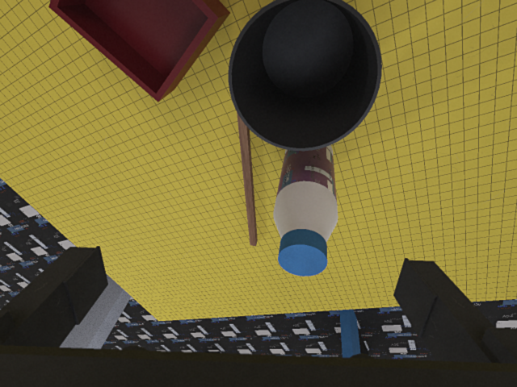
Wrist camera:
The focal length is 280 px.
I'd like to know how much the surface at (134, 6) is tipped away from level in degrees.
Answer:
Around 0°
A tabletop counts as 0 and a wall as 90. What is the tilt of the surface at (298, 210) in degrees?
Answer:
Around 69°
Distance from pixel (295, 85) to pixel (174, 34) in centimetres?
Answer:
Around 10.6 cm
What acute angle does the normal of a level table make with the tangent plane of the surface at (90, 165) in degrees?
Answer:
Around 90°
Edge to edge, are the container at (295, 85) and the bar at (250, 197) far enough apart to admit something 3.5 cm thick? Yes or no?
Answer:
No
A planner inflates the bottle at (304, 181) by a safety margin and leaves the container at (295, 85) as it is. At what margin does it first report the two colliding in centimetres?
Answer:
Around 3.0 cm
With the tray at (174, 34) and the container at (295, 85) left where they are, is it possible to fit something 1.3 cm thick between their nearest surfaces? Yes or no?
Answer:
Yes
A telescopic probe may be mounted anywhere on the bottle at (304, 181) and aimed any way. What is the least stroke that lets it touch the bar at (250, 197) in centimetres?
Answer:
Around 3.4 cm
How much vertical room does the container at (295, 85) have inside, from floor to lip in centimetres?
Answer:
Around 8.0 cm
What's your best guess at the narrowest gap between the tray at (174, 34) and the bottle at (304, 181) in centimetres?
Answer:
Around 10.8 cm
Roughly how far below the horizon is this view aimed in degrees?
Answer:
Around 51°
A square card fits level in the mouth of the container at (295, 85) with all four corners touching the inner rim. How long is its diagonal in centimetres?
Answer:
Around 7.6 cm
